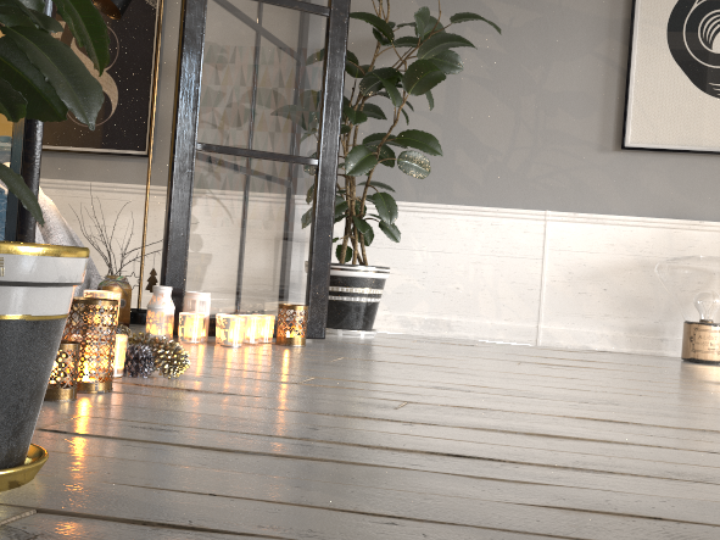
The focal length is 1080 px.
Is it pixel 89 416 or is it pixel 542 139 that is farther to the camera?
pixel 542 139

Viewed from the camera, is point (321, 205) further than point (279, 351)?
Yes

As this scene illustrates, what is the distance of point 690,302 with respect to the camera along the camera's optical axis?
14.0 feet

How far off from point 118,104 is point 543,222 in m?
2.10

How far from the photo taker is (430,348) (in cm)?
410

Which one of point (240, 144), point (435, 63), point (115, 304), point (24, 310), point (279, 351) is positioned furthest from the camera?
point (435, 63)

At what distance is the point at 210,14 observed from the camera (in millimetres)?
3724

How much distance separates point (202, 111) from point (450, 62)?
1134 mm

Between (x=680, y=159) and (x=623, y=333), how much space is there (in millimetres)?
801

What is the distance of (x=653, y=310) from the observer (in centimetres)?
466

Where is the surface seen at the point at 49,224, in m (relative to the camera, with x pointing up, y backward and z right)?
(0.15, -3.71, -1.05)

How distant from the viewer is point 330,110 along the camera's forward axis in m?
3.97

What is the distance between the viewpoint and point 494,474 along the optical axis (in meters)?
1.62

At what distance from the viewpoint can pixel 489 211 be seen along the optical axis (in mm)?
4806

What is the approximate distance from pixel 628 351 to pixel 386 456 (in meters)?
3.15

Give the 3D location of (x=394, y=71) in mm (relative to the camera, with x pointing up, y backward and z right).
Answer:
(798, -4323, 138)

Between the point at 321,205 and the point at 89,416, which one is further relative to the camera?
the point at 321,205

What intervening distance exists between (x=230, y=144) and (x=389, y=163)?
108 cm

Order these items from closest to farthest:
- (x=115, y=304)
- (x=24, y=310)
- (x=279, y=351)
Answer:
(x=24, y=310) → (x=115, y=304) → (x=279, y=351)

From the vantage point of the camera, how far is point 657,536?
1285 mm

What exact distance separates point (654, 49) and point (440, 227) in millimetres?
1223

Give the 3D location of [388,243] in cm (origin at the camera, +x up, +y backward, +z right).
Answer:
(12, -493, 13)

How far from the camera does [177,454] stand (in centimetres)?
162
